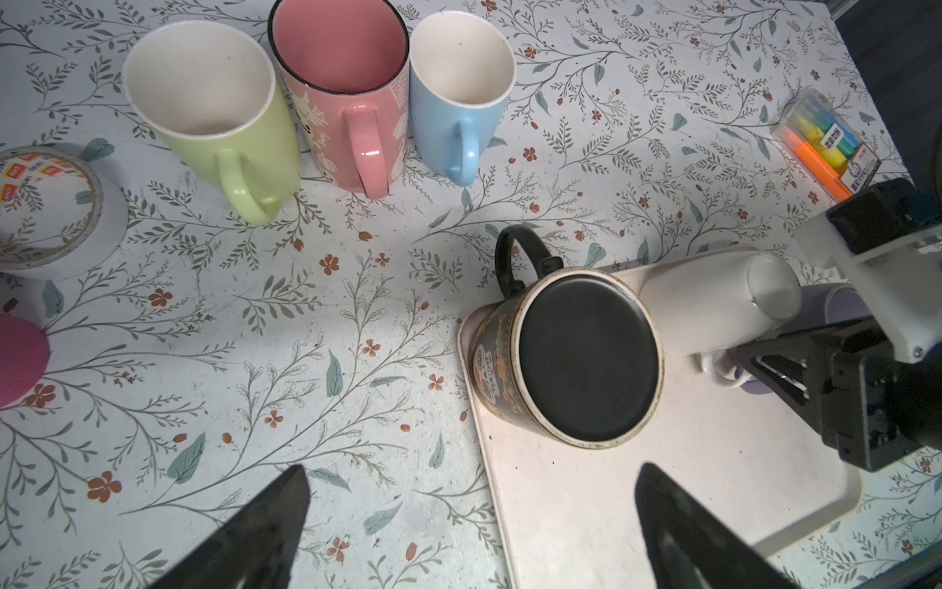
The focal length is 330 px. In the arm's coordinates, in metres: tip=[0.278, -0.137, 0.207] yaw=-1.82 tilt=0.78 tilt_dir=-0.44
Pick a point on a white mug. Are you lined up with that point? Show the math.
White mug: pixel (714, 306)
Spot straight below the gripper: (426, 431)
Error right in the picture ≈ 0.235 m
Error up in the picture ≈ 0.094 m
Picture right, in the arm's axes = (cos(yaw), sin(yaw)) = (cos(-1.82), sin(-1.82)) = (-0.247, -0.969)
Picture up, in the arm's axes = (-sin(yaw), cos(yaw)) = (0.969, -0.247)
Move = error right × picture right + error up × picture up = 0.235 × (-0.247, -0.969) + 0.094 × (0.969, -0.247) = (0.033, -0.251) m
New position = tip + move = (0.278, -0.137) + (0.033, -0.251) = (0.311, -0.388) m
Distance to move = √(0.033² + (-0.251)²) = 0.253 m
Lined up (within 0.02 m)? 0.253 ≥ 0.02, so no
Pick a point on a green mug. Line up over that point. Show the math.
Green mug: pixel (214, 102)
Spot straight below the gripper: (426, 431)
Error right in the picture ≈ -0.171 m
Error up in the picture ≈ 0.225 m
Picture right, in the arm's axes = (cos(yaw), sin(yaw)) = (cos(-1.82), sin(-1.82)) = (-0.247, -0.969)
Picture up, in the arm's axes = (-sin(yaw), cos(yaw)) = (0.969, -0.247)
Move = error right × picture right + error up × picture up = -0.171 × (-0.247, -0.969) + 0.225 × (0.969, -0.247) = (0.260, 0.110) m
New position = tip + move = (0.278, -0.137) + (0.260, 0.110) = (0.538, -0.027) m
Distance to move = √(0.260² + 0.110²) = 0.282 m
Lined up to begin with (within 0.02 m)? 0.282 ≥ 0.02, so no
